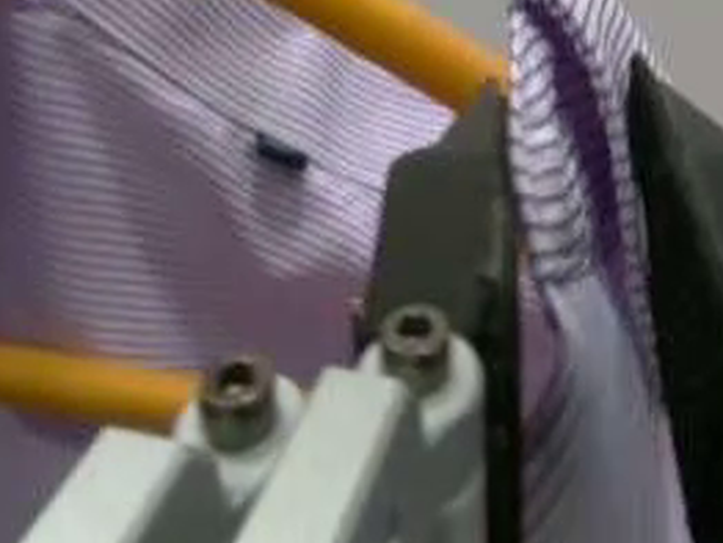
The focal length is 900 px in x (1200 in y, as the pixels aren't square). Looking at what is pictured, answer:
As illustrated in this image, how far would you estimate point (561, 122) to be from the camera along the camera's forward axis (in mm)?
128

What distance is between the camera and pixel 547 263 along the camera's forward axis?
123 millimetres

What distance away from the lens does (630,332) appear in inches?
5.05

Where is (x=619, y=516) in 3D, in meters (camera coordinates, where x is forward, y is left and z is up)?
(0.128, -0.037, -0.026)

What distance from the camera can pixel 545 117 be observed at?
0.413ft

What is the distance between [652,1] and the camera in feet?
1.77

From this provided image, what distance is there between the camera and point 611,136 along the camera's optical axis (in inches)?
5.01

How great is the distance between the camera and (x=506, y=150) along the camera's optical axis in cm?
12.1

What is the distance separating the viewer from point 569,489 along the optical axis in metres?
0.12

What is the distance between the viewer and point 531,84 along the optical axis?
12.7cm
